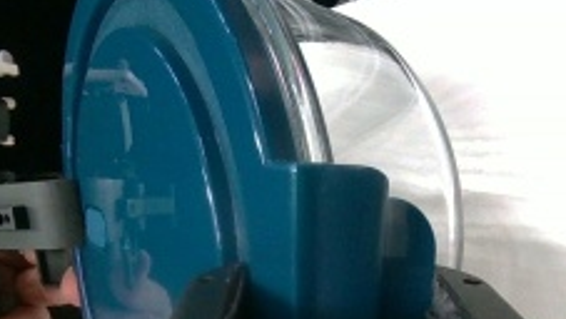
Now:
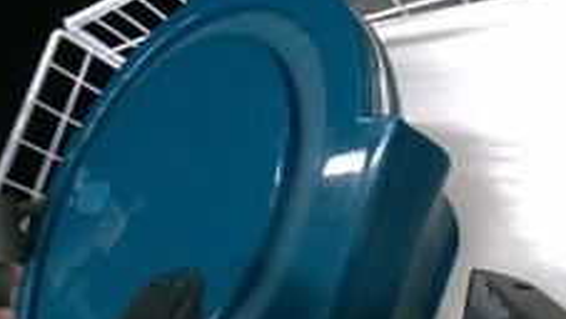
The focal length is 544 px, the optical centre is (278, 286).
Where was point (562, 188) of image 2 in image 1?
out of view
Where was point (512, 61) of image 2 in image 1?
out of view
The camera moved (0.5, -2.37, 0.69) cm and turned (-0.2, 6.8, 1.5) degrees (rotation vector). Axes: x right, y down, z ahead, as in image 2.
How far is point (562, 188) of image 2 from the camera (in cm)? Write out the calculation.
Same point in image 1: out of view, so can't triangulate
Depth by eye: about 33.2 cm
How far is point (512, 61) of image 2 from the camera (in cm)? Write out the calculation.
Same point in image 1: out of view, so can't triangulate
Depth by eye: about 38.9 cm
